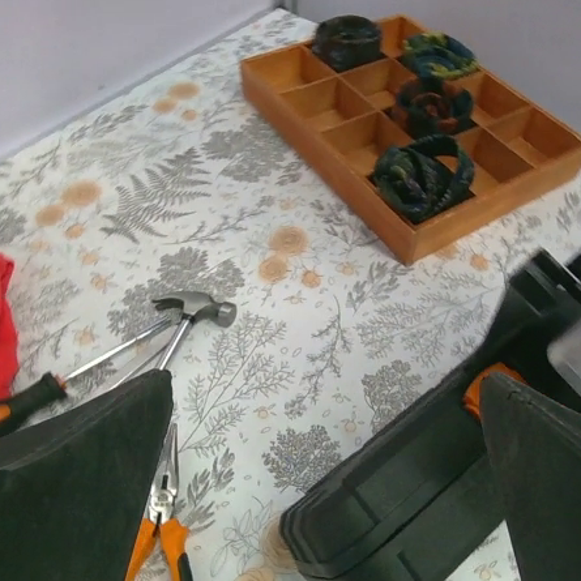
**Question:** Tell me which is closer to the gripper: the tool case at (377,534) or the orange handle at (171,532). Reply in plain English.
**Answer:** It's the tool case that's closer.

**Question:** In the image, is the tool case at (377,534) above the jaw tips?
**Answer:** No.

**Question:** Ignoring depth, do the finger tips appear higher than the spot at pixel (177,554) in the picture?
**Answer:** Yes.

